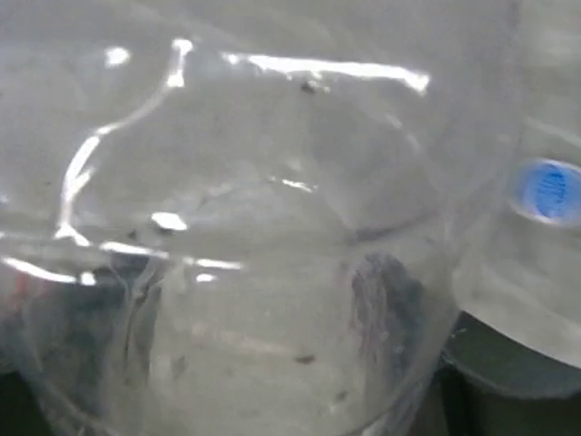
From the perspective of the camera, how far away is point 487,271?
0.29 meters

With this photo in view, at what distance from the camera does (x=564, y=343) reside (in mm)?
269

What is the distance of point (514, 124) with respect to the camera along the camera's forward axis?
287mm

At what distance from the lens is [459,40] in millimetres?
310

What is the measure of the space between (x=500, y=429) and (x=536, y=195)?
0.793ft

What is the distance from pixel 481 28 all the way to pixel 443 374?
0.27m

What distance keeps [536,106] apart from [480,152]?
36 mm

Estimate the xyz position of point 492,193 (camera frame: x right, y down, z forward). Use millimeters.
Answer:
(103, -13, 293)

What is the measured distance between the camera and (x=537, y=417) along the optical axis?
47 millimetres

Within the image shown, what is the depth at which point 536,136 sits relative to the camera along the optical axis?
28.0 cm

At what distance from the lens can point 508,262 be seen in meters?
0.28

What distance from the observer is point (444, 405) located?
69 mm

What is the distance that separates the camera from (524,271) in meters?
0.28

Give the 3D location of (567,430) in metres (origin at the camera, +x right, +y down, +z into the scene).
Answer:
(0.022, 0.017, 0.047)

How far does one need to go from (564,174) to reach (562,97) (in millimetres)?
40

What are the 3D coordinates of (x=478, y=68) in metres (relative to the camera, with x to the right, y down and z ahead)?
(0.100, -0.079, 0.302)
